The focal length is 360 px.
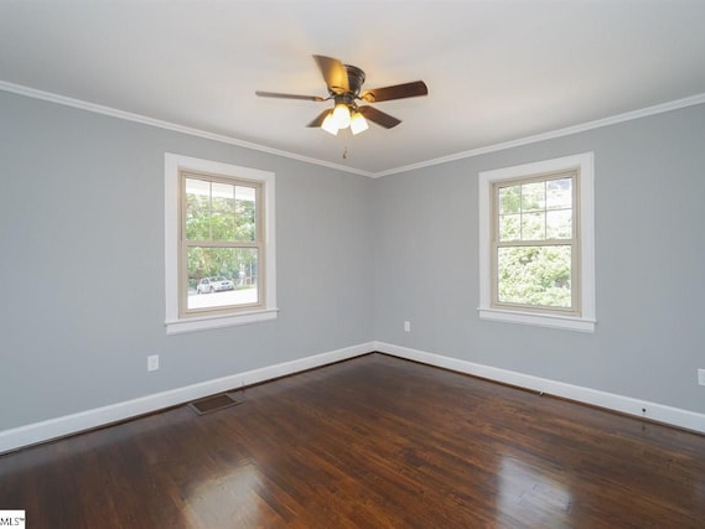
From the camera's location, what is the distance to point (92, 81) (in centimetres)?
253

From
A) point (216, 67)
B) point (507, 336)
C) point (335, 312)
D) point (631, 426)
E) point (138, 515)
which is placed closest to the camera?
point (138, 515)

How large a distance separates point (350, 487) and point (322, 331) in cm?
250

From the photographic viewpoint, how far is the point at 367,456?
2.45 meters

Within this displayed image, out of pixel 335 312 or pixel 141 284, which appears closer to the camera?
pixel 141 284

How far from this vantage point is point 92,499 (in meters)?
2.08

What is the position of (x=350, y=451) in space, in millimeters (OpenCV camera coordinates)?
(-13, 1317, 2527)

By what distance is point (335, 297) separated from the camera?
4.71 m

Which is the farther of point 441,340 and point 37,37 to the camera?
point 441,340

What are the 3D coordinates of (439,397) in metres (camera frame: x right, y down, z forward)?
(0.85, 1.30, 3.48)

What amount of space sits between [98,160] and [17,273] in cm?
102

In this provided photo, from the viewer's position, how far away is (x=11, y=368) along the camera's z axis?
8.55ft

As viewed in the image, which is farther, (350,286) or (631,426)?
(350,286)

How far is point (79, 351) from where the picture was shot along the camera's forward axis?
2878mm

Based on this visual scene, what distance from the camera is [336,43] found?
2.05 metres

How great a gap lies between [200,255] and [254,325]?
3.04 ft

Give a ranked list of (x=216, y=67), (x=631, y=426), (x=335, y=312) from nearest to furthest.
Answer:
(x=216, y=67)
(x=631, y=426)
(x=335, y=312)

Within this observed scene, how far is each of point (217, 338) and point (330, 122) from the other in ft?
8.05

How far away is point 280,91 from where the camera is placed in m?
2.65

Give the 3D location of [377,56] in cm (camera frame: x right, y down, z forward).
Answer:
(15, -126, 216)

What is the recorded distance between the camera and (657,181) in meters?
2.85

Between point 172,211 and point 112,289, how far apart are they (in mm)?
830

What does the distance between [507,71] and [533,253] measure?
77.8 inches
